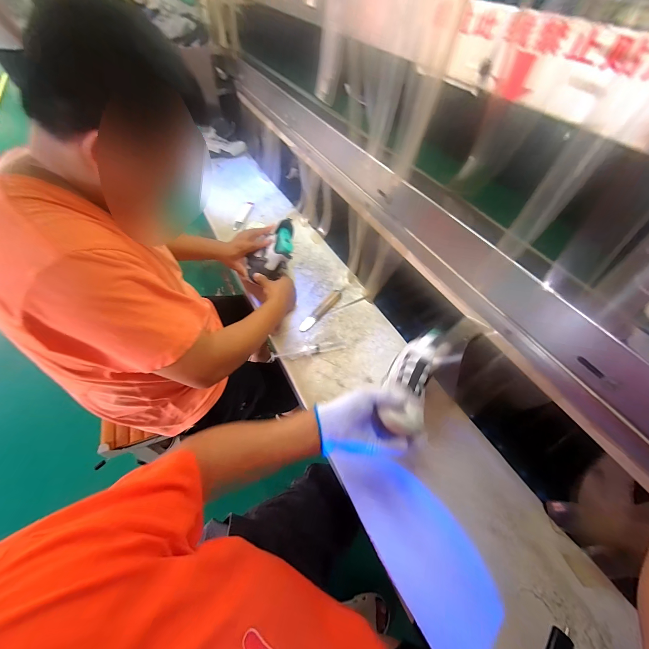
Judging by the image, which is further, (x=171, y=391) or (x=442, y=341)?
(x=171, y=391)

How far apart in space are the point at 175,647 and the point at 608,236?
55.2 centimetres

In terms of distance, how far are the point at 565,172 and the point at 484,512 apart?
53.8 cm

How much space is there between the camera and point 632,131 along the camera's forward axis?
13.00 inches

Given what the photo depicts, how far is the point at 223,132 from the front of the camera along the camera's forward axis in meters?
1.314

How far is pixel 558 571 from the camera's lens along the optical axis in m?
0.458

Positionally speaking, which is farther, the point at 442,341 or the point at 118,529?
the point at 442,341

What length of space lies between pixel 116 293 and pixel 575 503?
34.51 inches

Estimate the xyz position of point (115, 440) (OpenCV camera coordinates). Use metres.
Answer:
(-0.570, 0.315, 0.770)

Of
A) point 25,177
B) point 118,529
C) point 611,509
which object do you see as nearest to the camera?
point 118,529

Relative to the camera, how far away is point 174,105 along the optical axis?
46.8cm

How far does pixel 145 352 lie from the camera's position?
0.430 metres

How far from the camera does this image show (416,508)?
0.515 m

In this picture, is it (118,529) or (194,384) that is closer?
(118,529)

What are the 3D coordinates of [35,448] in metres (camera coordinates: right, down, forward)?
(-1.622, 0.696, 1.590)

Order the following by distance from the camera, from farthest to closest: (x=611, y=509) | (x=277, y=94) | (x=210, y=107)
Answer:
(x=210, y=107), (x=277, y=94), (x=611, y=509)

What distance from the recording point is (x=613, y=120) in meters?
0.340

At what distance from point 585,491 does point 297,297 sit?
29.45 inches

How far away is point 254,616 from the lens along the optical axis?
25.6cm

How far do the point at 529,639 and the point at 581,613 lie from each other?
96 millimetres

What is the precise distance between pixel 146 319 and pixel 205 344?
10.9 centimetres

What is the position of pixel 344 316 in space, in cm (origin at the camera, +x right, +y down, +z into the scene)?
(5.3, -2.2, 76.0)

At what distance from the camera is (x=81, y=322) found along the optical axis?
38.0cm
